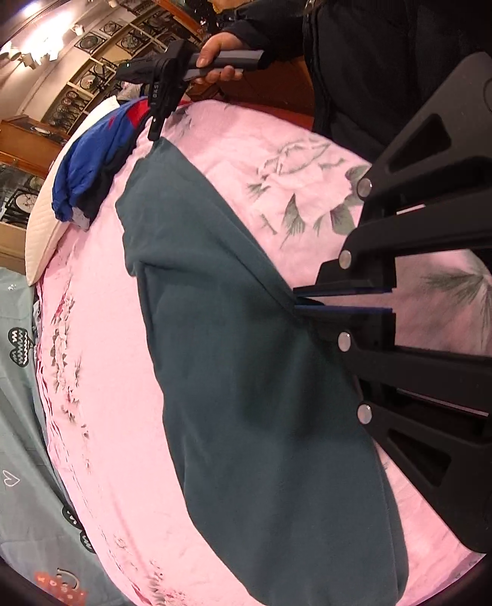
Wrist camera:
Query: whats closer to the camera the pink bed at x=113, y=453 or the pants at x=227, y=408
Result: pants
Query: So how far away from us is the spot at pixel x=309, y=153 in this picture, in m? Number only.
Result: 0.147
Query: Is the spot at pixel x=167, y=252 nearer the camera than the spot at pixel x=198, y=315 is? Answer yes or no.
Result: No.
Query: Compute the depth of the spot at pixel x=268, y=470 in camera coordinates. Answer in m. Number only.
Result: 0.122
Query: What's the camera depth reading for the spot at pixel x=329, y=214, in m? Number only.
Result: 0.134
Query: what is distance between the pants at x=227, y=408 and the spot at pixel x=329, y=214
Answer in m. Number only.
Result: 0.146
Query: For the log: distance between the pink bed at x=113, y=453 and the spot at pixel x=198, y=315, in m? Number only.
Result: 0.250
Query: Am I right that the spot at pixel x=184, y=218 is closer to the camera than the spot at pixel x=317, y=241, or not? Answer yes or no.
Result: No.
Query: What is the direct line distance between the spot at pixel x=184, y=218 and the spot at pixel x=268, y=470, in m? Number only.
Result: 0.224
